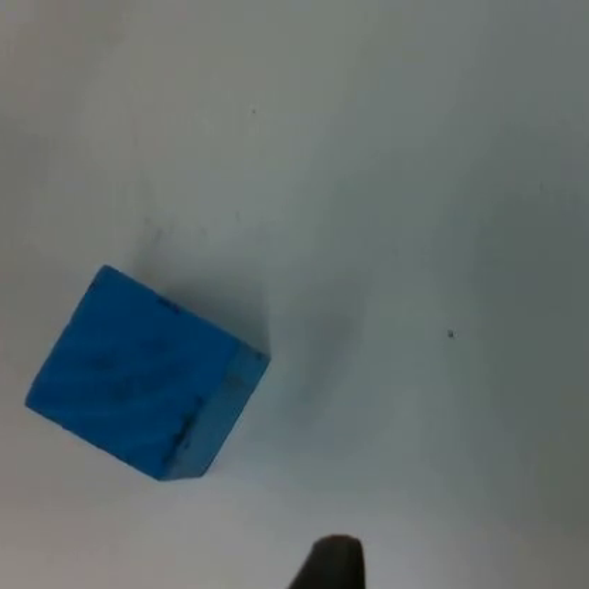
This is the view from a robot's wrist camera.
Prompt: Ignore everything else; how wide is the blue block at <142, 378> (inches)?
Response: roughly 2.5 inches

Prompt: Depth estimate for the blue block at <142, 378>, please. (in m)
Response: Roughly 0.261 meters from the viewpoint.

